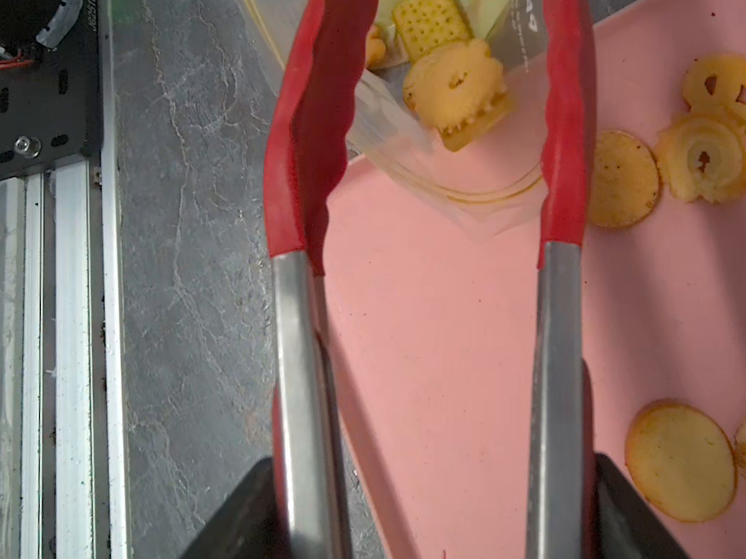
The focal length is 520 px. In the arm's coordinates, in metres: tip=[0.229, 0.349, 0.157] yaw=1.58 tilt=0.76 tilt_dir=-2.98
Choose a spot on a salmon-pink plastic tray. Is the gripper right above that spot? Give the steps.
Salmon-pink plastic tray: pixel (717, 330)
Spot straight below the gripper: (482, 421)
Gap right in the picture ≈ 0.101 m
Gap up in the picture ≈ 0.037 m
Picture right, in the arm's axes = (cos(yaw), sin(yaw)) = (cos(1.58), sin(1.58)) = (-0.009, 1.000)
Picture up, in the arm's axes = (-sin(yaw), cos(yaw)) = (-1.000, -0.009)
Move = gap right × picture right + gap up × picture up = 0.101 × (-0.009, 1.000) + 0.037 × (-1.000, -0.009) = (-0.038, 0.101) m
New position = tip + move = (0.229, 0.349) + (-0.038, 0.101) = (0.191, 0.450) m
Length of the move = √((-0.038)² + 0.101²) = 0.108 m
Lined up (within 0.02 m)? 0.108 ≥ 0.02, so no
